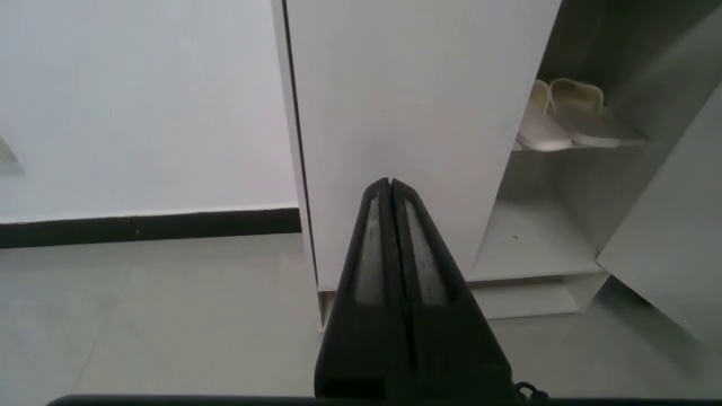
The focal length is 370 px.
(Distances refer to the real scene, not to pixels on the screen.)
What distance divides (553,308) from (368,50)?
25.68 inches

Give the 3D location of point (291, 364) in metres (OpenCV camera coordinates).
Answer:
(-0.122, 0.283, 0.666)

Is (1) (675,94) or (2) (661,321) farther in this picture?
(2) (661,321)

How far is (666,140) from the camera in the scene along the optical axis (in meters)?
0.52

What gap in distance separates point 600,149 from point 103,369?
966mm

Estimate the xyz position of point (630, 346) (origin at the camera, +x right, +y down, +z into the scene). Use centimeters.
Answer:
(52.2, 26.9, 70.9)

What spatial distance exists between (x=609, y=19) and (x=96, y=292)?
109.3cm

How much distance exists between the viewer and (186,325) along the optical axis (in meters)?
0.72

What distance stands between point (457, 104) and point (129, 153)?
639 mm

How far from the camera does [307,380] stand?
0.64 m

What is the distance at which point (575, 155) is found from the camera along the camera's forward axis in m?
0.71

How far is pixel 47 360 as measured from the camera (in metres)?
0.67

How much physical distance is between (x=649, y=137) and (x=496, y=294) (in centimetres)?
38.1

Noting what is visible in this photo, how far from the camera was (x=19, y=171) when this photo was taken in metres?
0.73

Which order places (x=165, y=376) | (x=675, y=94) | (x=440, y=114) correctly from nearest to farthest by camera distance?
(x=440, y=114) → (x=675, y=94) → (x=165, y=376)

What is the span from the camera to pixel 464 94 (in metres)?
0.39

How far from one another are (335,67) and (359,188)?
15.1 cm

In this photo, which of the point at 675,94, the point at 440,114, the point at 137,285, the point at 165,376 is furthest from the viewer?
the point at 137,285

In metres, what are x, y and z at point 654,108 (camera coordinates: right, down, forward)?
(0.430, -0.144, 0.536)

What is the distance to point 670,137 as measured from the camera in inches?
20.16

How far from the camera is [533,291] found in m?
0.76

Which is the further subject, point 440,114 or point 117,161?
point 117,161

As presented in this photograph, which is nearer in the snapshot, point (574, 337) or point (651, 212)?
point (651, 212)
